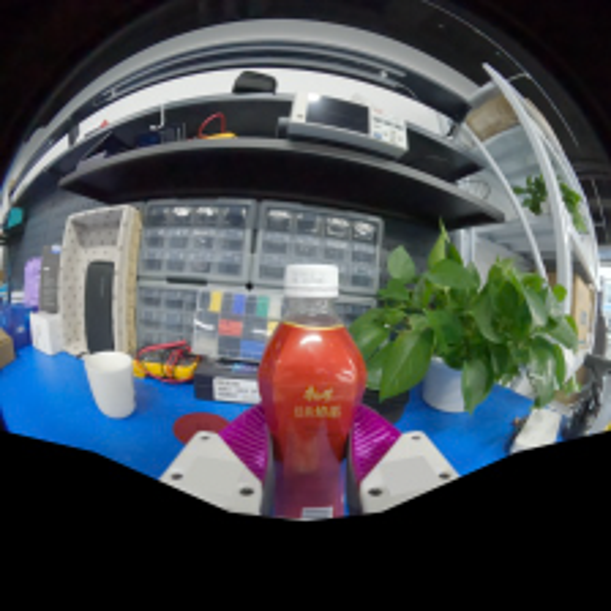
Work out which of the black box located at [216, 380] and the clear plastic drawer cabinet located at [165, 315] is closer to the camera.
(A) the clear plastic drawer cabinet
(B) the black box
(B)
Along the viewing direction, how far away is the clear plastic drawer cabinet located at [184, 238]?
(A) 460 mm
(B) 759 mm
(A)
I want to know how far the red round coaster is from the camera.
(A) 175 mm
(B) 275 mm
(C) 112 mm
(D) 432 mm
(B)
